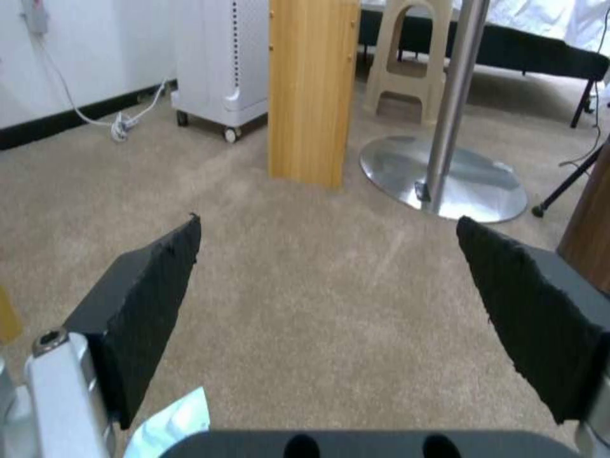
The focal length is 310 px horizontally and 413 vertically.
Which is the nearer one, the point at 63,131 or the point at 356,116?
the point at 63,131

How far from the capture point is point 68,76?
3.645 ft

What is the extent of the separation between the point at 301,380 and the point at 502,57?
187.7cm

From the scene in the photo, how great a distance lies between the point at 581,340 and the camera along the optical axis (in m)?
0.071

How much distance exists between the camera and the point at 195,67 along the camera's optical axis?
1.108 meters

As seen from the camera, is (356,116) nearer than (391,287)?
No

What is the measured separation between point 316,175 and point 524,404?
0.643 meters

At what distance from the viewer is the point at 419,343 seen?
0.543m

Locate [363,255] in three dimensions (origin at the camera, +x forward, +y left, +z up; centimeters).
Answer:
(71.1, -13.7, -4.9)

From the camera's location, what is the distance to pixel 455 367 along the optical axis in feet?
1.678

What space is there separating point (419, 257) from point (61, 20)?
129.8 cm

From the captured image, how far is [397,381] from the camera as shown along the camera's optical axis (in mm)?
486

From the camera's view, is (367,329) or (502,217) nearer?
(367,329)

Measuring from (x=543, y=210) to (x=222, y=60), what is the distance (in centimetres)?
106.6

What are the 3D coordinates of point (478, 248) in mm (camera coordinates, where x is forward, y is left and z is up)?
(111, -63, -6)

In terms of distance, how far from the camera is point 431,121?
1474mm

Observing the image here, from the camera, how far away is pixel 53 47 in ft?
3.443
